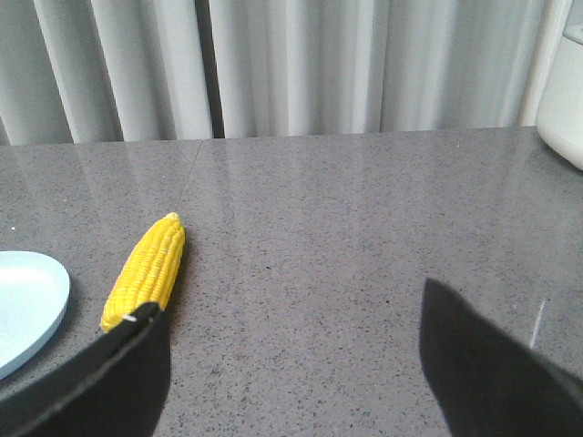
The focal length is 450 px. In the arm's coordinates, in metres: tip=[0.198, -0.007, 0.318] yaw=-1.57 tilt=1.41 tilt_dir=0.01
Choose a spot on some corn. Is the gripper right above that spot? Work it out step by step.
Corn: at (147, 278)
Where the gripper would land: below the picture
Offset right in the picture ≈ -0.139 m
Offset up in the picture ≈ 0.223 m
Picture right, in the arm's axes = (cos(yaw), sin(yaw)) = (cos(-1.57), sin(-1.57)) = (0.001, -1.000)
Picture up, in the arm's axes = (-sin(yaw), cos(yaw)) = (1.000, 0.001)
Move = offset right × picture right + offset up × picture up = -0.139 × (0.001, -1.000) + 0.223 × (1.000, 0.001) = (0.223, 0.139) m
New position = tip + move = (0.198, -0.007) + (0.223, 0.139) = (0.421, 0.132) m
Length of the move = √(0.223² + 0.139²) = 0.263 m
Lined up (within 0.02 m)? 0.263 ≥ 0.02, so no
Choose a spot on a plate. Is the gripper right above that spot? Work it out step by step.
Plate: at (35, 284)
Where the gripper would land: below the picture
Offset right in the picture ≈ -0.272 m
Offset up in the picture ≈ 0.268 m
Picture right, in the arm's axes = (cos(yaw), sin(yaw)) = (cos(-1.57), sin(-1.57)) = (0.001, -1.000)
Picture up, in the arm's axes = (-sin(yaw), cos(yaw)) = (1.000, 0.001)
Move = offset right × picture right + offset up × picture up = -0.272 × (0.001, -1.000) + 0.268 × (1.000, 0.001) = (0.268, 0.272) m
New position = tip + move = (0.198, -0.007) + (0.268, 0.272) = (0.466, 0.265) m
Length of the move = √(0.268² + 0.272²) = 0.382 m
Lined up (within 0.02 m)? 0.382 ≥ 0.02, so no
